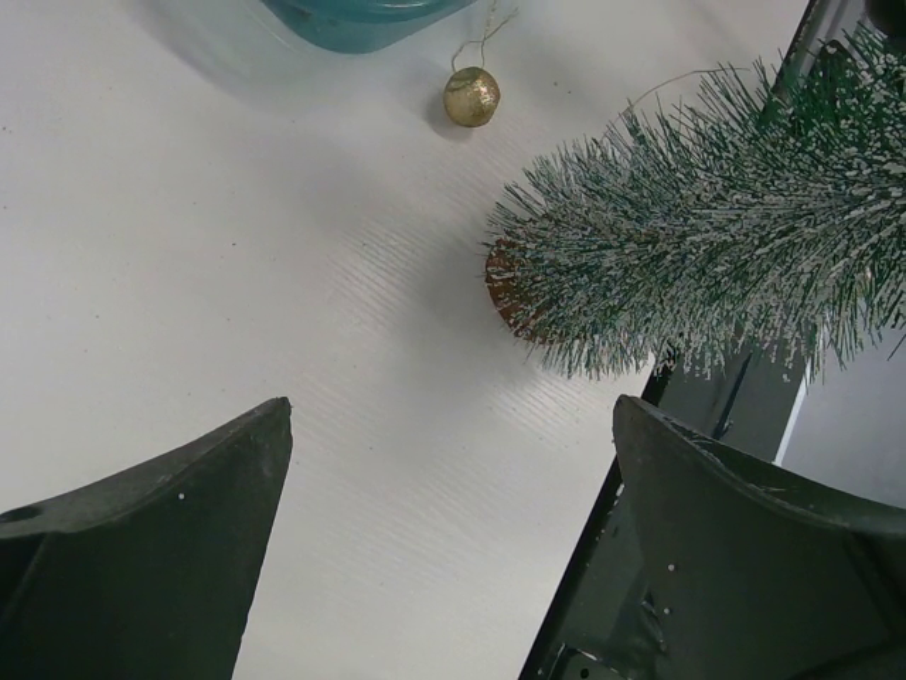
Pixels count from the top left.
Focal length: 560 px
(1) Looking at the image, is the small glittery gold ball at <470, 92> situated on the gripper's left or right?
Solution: Easy: right.
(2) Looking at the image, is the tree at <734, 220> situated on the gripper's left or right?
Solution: Easy: right.
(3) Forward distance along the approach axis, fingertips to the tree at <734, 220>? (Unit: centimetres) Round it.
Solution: I'd say 8 centimetres.
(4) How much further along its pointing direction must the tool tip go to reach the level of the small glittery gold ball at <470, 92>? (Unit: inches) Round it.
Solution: 11 inches forward.
